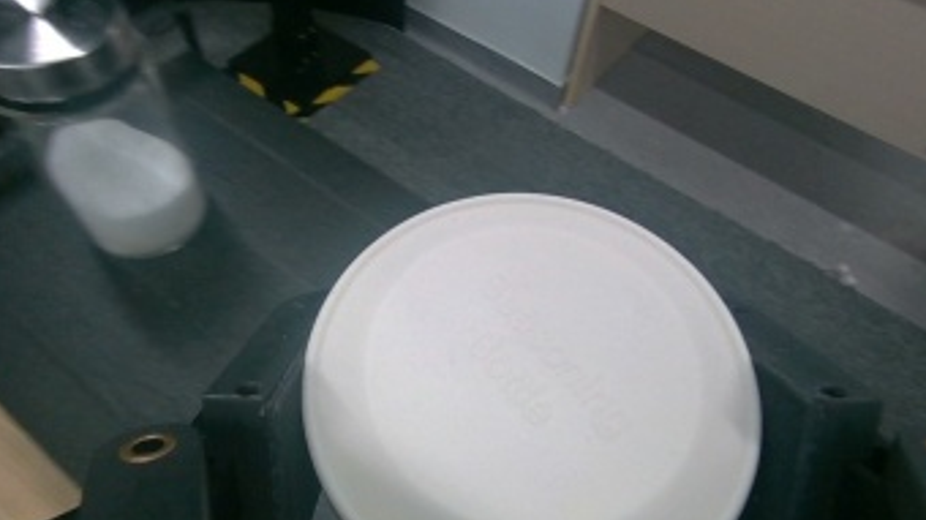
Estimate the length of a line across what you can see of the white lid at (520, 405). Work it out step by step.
True size ≈ 6.5 cm
Opposite edges: (303, 405), (758, 405)
Size in pixels = 758 - 303 = 455 px
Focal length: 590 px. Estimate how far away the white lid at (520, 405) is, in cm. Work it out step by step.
Depth = focal length · true size / size in pixels = 590 · 6.5 / 455 = 8.4 cm
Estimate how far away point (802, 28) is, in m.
1.27
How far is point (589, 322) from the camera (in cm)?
9.3
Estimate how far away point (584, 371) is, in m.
0.09
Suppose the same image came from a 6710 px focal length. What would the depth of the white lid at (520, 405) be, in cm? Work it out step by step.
Depth = focal length · true size / size in pixels = 6710 · 6.5 / 455 = 95.9 cm
